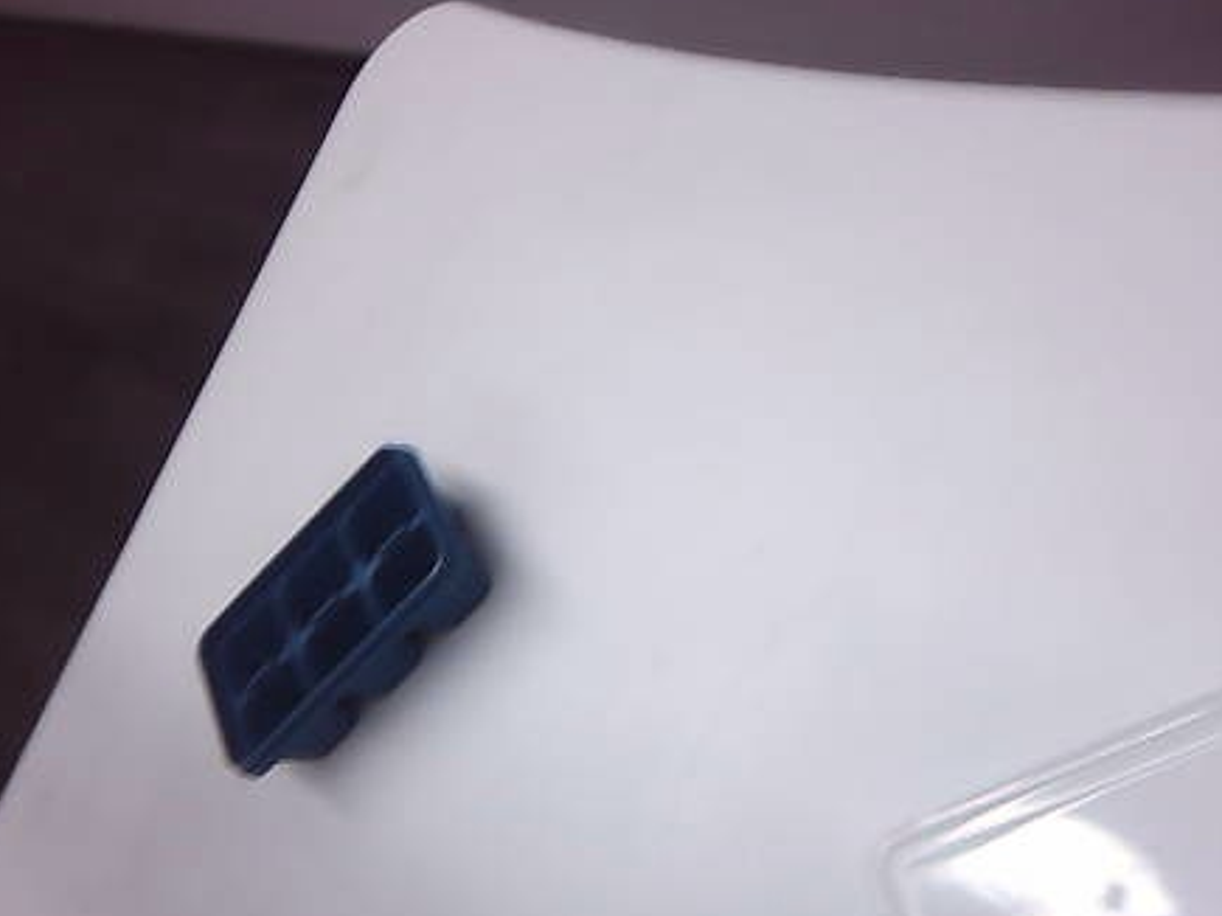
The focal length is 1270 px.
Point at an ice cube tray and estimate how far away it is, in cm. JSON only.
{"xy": [344, 611], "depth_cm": 44.0}
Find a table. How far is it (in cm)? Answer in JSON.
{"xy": [922, 372], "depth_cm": 36.9}
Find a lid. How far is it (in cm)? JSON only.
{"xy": [1153, 880], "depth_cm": 29.1}
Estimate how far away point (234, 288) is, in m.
1.92
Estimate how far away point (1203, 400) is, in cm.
31.9
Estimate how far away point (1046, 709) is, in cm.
31.7
